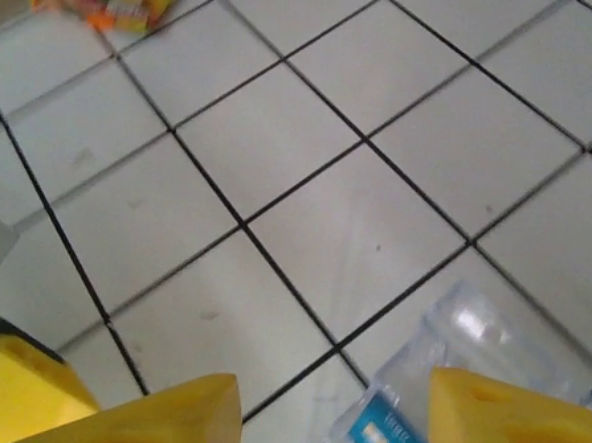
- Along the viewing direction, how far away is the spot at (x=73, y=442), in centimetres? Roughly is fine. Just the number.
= 7
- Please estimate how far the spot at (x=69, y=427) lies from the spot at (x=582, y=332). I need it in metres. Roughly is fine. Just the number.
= 0.27
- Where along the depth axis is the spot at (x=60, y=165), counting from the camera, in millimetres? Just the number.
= 382
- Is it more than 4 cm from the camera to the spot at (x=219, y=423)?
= yes
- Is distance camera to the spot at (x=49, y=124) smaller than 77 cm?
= yes
